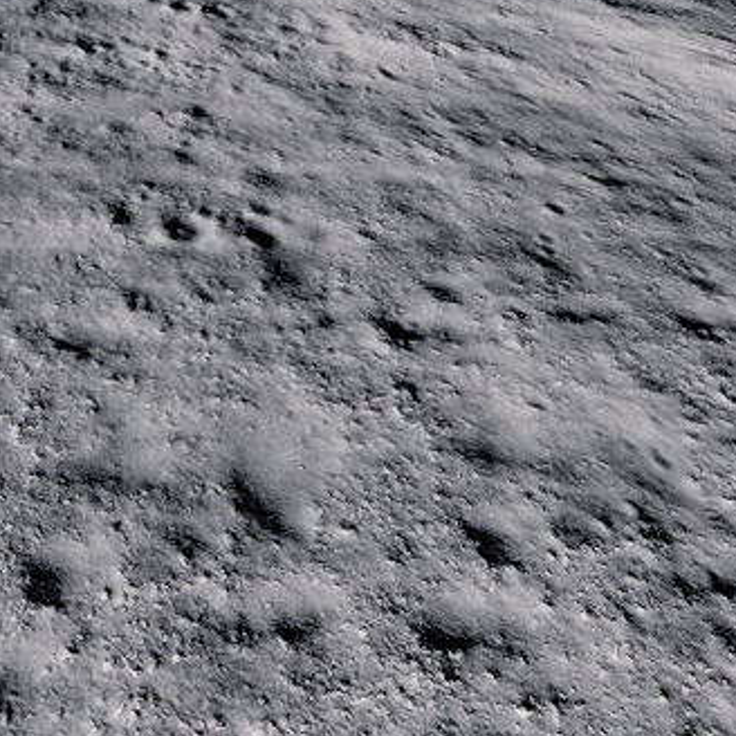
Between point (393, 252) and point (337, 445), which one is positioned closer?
point (337, 445)

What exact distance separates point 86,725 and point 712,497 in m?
6.18

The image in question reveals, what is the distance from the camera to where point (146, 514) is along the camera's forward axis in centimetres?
765

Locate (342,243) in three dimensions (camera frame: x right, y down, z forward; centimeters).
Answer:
(-36, -197, 1115)

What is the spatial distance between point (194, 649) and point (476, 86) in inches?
531

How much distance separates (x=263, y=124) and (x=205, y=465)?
334 inches

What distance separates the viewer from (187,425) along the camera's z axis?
8491mm

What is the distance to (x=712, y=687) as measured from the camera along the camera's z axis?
244 inches

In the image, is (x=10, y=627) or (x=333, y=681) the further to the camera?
(x=10, y=627)

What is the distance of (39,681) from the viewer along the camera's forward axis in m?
6.53

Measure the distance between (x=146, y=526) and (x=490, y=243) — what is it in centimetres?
647

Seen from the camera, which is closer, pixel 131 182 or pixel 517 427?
pixel 517 427

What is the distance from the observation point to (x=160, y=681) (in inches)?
255

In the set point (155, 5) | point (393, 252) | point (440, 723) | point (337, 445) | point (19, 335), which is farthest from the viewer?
point (155, 5)

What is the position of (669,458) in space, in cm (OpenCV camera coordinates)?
(347, 102, 798)

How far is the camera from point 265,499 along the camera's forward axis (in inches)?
305

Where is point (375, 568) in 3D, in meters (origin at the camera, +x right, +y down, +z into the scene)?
(0.12, 1.87, 7.13)

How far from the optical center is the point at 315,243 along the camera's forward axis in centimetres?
1115

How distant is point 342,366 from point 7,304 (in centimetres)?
453

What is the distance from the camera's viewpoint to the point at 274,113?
14607 millimetres

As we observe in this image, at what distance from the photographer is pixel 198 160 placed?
13.1 meters

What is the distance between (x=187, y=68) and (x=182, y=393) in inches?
410

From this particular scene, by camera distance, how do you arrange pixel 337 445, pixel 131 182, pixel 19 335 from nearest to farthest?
pixel 337 445
pixel 19 335
pixel 131 182
